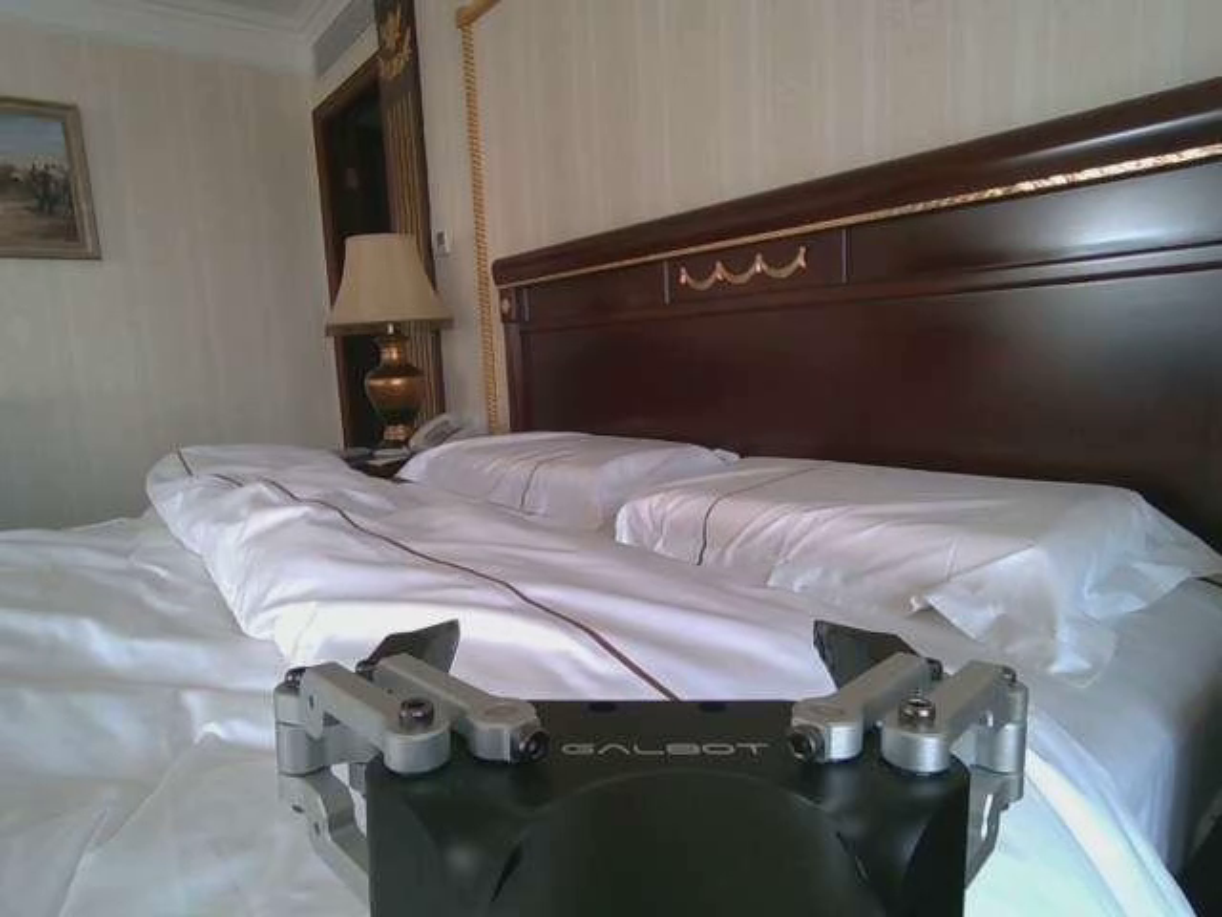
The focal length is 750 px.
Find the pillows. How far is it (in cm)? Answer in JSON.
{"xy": [764, 495], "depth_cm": 110.0}
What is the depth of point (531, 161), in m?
2.188
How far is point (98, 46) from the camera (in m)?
3.056
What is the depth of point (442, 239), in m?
2.688
